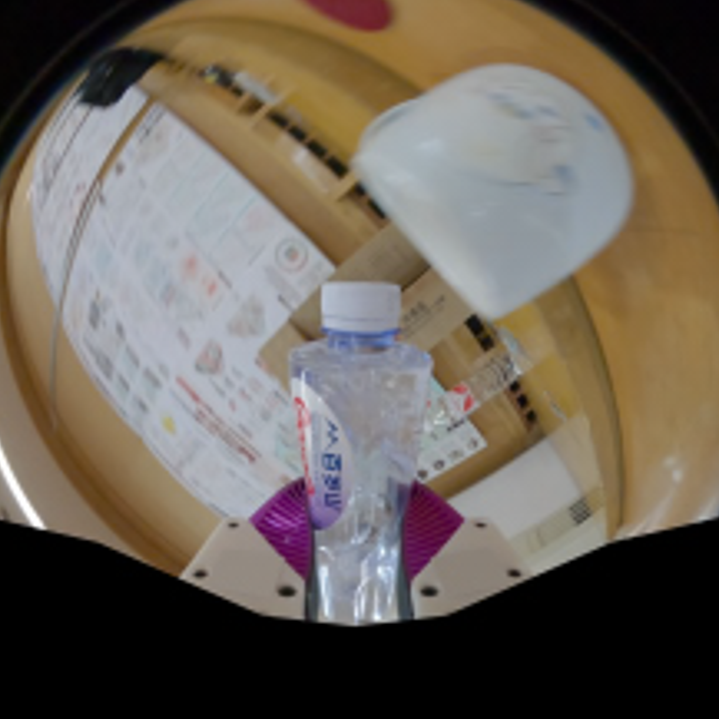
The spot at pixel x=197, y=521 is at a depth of 121 cm.
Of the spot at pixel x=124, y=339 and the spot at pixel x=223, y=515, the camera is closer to the spot at pixel x=124, y=339.
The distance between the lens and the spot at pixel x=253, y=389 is 83 cm.
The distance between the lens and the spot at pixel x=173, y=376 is 85 cm.
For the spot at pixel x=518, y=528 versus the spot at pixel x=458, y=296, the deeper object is the spot at pixel x=518, y=528.
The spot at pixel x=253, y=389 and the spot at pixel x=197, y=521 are 105 cm apart.
